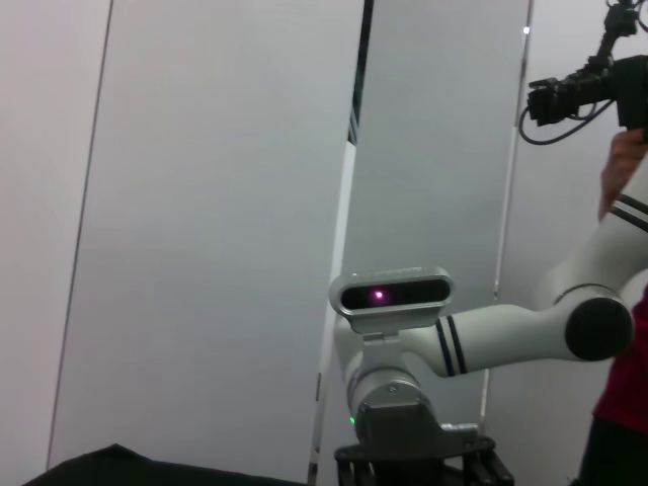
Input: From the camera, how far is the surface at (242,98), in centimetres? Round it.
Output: About 91 cm
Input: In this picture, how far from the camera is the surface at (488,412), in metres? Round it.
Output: About 1.05 m
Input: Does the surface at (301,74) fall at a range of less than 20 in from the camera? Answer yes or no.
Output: No
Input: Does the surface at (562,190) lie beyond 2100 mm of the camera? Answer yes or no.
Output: No
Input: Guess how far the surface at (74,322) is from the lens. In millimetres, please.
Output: About 868 mm
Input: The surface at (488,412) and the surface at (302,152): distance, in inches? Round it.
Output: About 21 in
